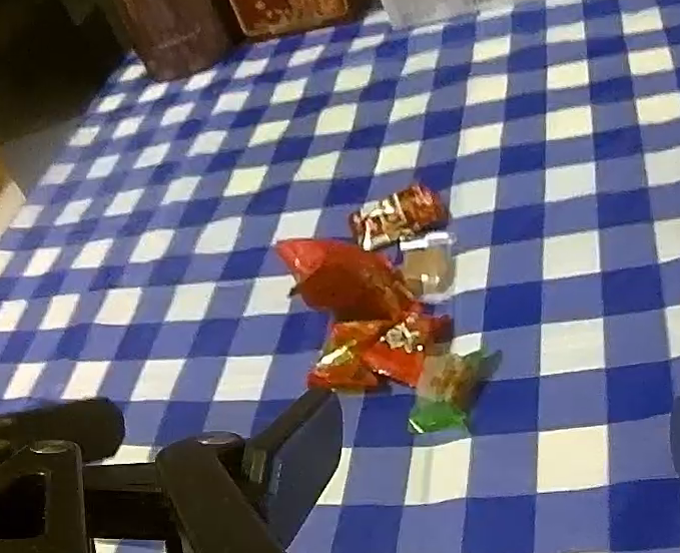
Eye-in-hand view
1. Between pixel (226, 393) and pixel (459, 422), which is at greater depth?
That would be pixel (226, 393).
2. Between pixel (165, 351) and pixel (504, 293), which is at greater depth?
That would be pixel (165, 351).
3. Between pixel (279, 51) and pixel (330, 416), which is at greater depth?
That would be pixel (279, 51).
4. Please tell me the depth of pixel (489, 201) as seen from the camera.
Depth: 39.8 cm.
5. Measure how far pixel (504, 293) and pixel (459, 422) are from each other.
I'd say 7.4 cm.
6. What's the as-the-crow-flies distance from pixel (226, 393) to pixel (330, 416)?
That's roughly 25.7 cm.
7. Straight-line distance, pixel (489, 201) to pixel (165, 351)?
The distance is about 19.8 cm.
